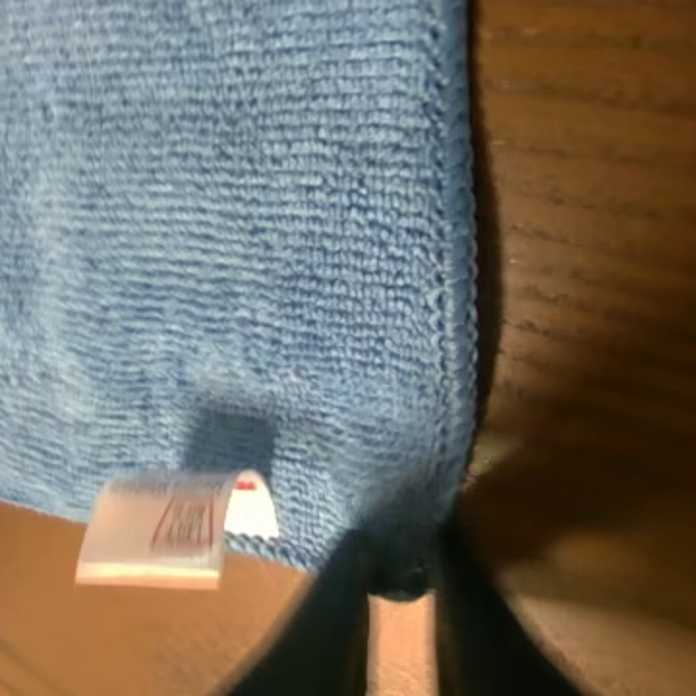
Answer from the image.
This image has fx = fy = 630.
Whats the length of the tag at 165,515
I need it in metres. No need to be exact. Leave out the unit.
0.03

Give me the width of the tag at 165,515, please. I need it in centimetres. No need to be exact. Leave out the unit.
2

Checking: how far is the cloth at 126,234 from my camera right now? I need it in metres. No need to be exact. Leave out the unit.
0.10

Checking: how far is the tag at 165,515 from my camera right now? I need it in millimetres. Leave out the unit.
98

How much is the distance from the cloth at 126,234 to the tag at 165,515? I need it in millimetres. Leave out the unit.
44

